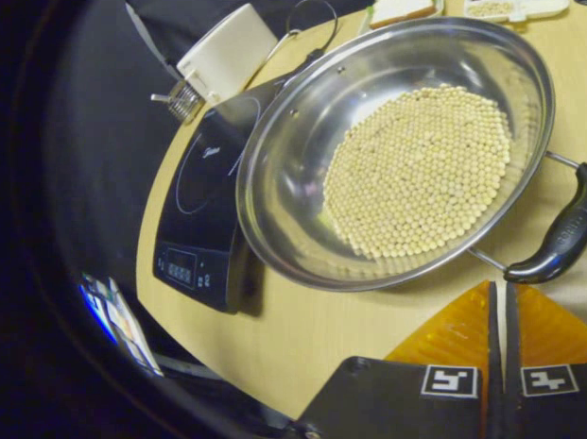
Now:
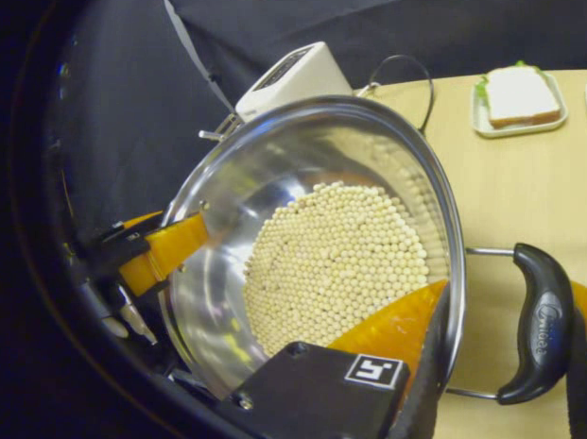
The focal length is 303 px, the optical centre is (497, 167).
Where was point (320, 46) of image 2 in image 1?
[246, 7]
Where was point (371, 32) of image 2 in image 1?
out of view
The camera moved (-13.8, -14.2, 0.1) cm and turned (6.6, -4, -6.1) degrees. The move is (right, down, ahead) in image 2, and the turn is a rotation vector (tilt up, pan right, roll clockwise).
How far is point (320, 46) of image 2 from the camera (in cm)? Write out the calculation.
Match in image 1: (246, 7)
Lens distortion: too large to triangulate
Depth by eye ≈ 49.4 cm
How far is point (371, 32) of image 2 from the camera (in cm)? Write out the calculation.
Match in image 1: out of view, so can't triangulate
Depth by eye ≈ 61.5 cm
